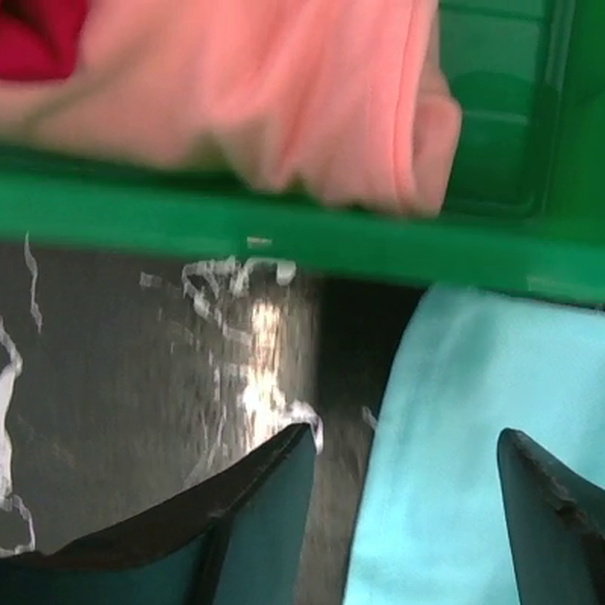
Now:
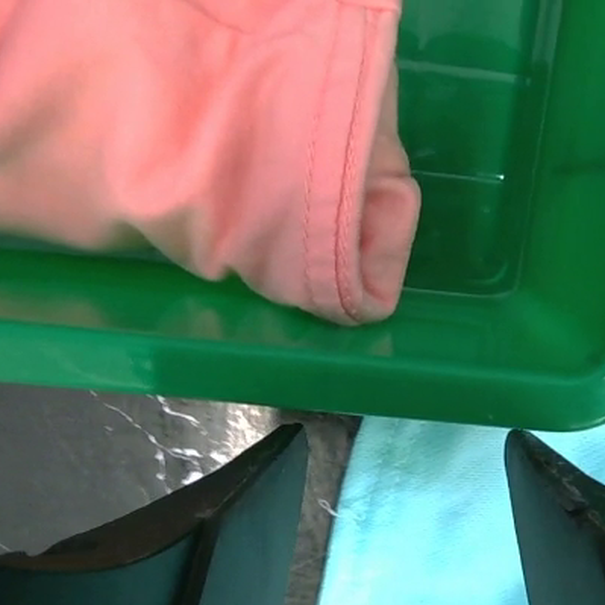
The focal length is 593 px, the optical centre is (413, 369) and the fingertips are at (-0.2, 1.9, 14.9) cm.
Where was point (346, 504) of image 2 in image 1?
[386, 417]
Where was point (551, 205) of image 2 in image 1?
[574, 134]
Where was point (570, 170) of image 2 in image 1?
[592, 96]
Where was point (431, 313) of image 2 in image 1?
[471, 221]
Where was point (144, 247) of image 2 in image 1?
[218, 163]
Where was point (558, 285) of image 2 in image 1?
[583, 196]
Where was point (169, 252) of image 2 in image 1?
[239, 166]
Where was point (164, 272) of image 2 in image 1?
[231, 191]
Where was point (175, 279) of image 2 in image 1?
[241, 197]
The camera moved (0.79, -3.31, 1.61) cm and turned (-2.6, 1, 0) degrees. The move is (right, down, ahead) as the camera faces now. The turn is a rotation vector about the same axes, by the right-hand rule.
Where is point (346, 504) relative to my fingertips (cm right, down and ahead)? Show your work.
Same point in image 1: (386, 417)
Lens distortion: small
Without the rotation = (386, 417) rotated by (2.6, -1, 0) degrees = (376, 390)
Disparity in y = 390 − 504 = -114 px
Pixels from centre = 390 − 369 = 21 px
Depth = (focal length × move down − pixels from centre × move ahead) ÷ disparity = (593 × (-3.31) − 21 × 1.61) ÷ (-114) = (-1962.83 − 33.81) ÷ (-114) = -1996.64 ÷ (-114) = 17.5 cm
Right of the camera = (x − centre x) × depth ÷ focal length = (346 − 413) × 17.5 ÷ 593 = -2.0 cm
Down from the camera = (y − centre y) × depth ÷ focal length = (504 − 369) × 17.5 ÷ 593 = 4.0 cm
Offset = (right, down, depth) − fingertips = (-2.0, 4.0, 17.5) − (-0.2, 1.9, 14.9) = (-1.8, 2.1, 2.6) cm
Between the fingers? no
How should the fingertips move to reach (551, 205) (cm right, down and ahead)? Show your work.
Same point in image 1: (574, 134)
Lens distortion: small
Without the rotation = (574, 134) rotated by (2.6, -1, 0) degrees = (566, 103)
Disparity in y = 103 − 205 = -102 px
Pixels from centre = 103 − 369 = -266 px
Depth = (focal length × move down − pixels from centre × move ahead) ÷ disparity = (593 × (-3.31) − (-266) × 1.61) ÷ (-102) = (-1962.83 − (-428.26)) ÷ (-102) = -1534.57 ÷ (-102) = 15.0 cm
Right of the camera = (x − centre x) × depth ÷ focal length = (551 − 413) × 15.0 ÷ 593 = 3.5 cm
Down from the camera = (y − centre y) × depth ÷ focal length = (205 − 369) × 15.0 ÷ 593 = -4.1 cm
Offset = (right, down, depth) − fingertips = (3.5, -4.1, 15.0) − (-0.2, 1.9, 14.9) = (3.7, -6.0, 0.1) cm
Between the fingers? no
